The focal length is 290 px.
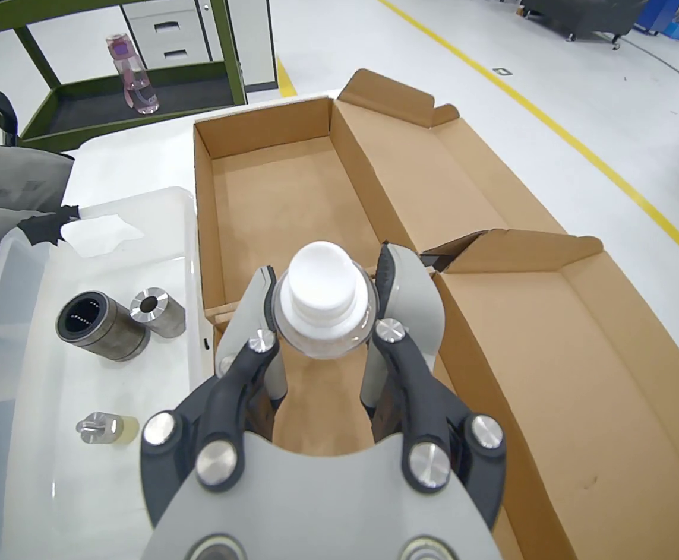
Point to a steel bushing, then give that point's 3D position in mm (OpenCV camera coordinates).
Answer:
[157,312], at (-180, 32, 274)

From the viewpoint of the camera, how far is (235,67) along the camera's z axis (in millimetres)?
700

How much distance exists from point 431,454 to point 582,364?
0.31 metres

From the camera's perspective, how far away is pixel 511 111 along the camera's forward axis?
163.1cm

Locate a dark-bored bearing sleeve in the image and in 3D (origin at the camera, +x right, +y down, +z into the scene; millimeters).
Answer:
(101, 328), at (-217, 44, 248)

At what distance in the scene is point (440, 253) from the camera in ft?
0.90

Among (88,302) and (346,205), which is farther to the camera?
(346,205)

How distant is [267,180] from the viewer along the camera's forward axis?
42.8cm

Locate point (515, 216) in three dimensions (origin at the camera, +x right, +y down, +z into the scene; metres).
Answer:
(0.261, -0.094, 0.411)

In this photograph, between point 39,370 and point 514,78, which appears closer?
point 39,370

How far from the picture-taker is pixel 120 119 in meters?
0.84

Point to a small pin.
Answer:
(107,428)

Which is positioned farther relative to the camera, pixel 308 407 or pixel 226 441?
pixel 308 407

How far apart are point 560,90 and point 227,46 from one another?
229.7 cm

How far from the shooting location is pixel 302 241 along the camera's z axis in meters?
0.37

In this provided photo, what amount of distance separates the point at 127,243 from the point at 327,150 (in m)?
0.32

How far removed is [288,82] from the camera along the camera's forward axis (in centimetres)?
173.8

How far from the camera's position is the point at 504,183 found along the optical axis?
0.44 m

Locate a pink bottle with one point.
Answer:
[135, 82]

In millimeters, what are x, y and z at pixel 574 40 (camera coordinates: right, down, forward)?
(2302, -2335, 2427)

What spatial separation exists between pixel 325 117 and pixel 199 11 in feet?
5.29

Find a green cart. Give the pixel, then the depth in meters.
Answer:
[114,103], 0.879 meters
